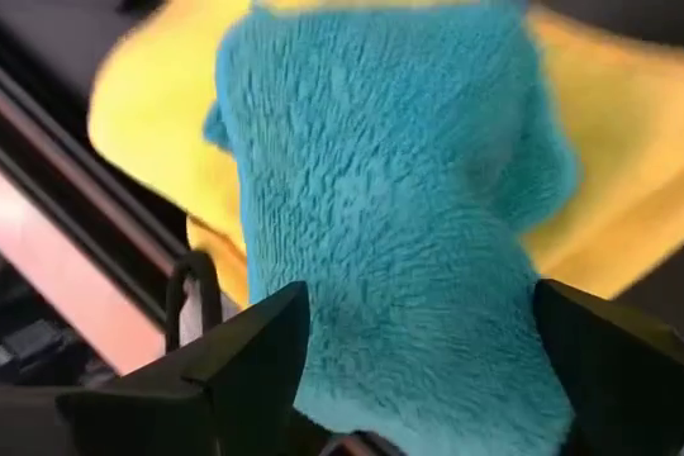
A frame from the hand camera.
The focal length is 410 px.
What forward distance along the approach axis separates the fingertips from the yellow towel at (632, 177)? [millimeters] 36 mm.
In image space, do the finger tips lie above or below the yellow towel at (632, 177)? Below.
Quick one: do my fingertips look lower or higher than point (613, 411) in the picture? Higher.
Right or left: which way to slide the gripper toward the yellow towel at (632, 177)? Right.
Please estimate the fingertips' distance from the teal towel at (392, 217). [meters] 0.024 m.
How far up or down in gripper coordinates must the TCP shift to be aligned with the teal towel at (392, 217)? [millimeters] Up by 21 mm.
